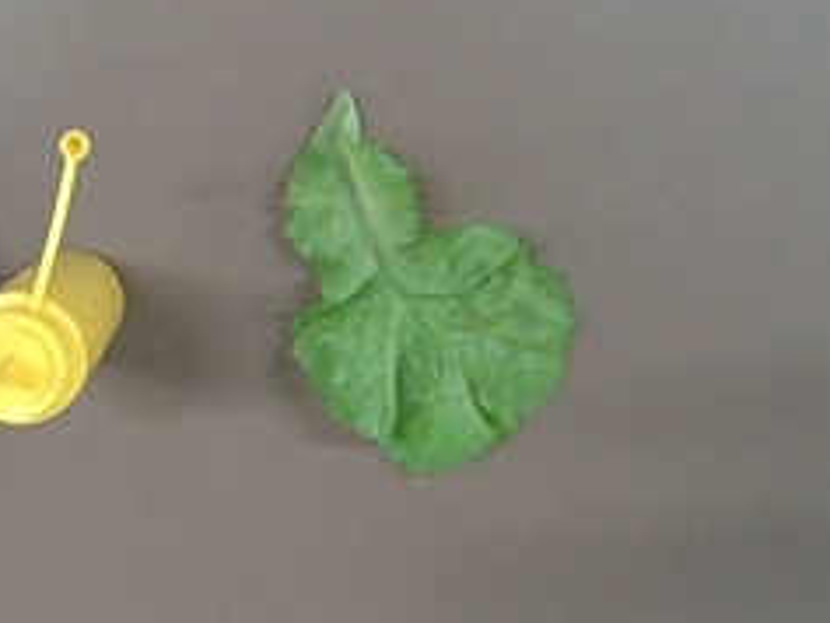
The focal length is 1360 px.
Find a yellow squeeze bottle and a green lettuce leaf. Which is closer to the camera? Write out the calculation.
Yellow squeeze bottle: pixel (36, 337), depth ≈ 46.0 cm
Green lettuce leaf: pixel (432, 344), depth ≈ 60.4 cm
Compare the depths: 46.0 < 60.4
Closer: yellow squeeze bottle
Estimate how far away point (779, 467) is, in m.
0.618
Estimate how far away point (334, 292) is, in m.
0.603
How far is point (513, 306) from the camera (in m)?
0.602
